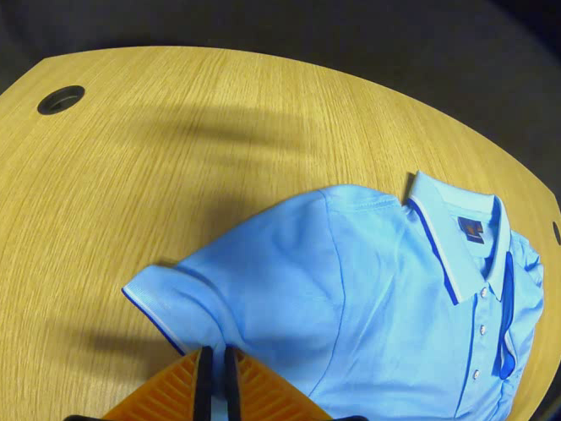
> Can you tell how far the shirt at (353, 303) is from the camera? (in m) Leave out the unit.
0.161
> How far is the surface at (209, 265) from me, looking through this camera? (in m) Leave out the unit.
0.152
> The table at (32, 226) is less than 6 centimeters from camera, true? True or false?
false
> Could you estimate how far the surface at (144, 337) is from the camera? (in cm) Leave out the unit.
12.5
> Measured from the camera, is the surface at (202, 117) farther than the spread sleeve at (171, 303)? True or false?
true
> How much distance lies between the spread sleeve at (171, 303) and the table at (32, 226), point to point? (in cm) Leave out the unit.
12.8
